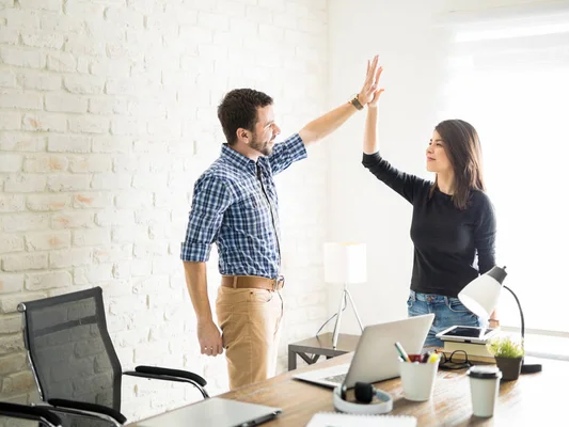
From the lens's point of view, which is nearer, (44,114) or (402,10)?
(44,114)

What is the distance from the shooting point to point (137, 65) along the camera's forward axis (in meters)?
3.75

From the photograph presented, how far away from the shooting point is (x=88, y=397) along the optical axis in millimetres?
2982

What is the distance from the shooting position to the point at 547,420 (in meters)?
2.11

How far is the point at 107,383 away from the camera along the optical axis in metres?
3.08

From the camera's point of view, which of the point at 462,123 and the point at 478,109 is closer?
the point at 462,123

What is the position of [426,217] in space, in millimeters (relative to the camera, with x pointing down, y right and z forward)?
(15, 584, 3320)

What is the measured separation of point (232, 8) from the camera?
4287mm

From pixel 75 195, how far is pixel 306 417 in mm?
1758

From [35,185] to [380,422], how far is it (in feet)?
6.21

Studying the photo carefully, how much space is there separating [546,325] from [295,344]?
1.38 m

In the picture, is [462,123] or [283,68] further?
[283,68]

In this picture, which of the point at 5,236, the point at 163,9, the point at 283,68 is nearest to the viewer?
the point at 5,236

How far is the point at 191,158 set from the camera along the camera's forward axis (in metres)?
4.06

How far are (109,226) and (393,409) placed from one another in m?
1.85

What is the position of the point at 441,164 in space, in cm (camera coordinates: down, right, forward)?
(-20, 64, 331)

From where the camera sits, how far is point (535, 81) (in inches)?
170

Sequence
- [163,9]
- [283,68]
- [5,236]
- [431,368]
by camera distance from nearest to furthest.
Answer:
[431,368]
[5,236]
[163,9]
[283,68]

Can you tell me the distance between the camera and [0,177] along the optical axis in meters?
3.19

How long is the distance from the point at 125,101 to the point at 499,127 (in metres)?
2.04

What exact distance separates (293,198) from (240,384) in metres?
1.78

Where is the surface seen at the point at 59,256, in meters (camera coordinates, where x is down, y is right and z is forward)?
(0.18, -0.94, 3.40)

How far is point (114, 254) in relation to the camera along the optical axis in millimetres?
3659
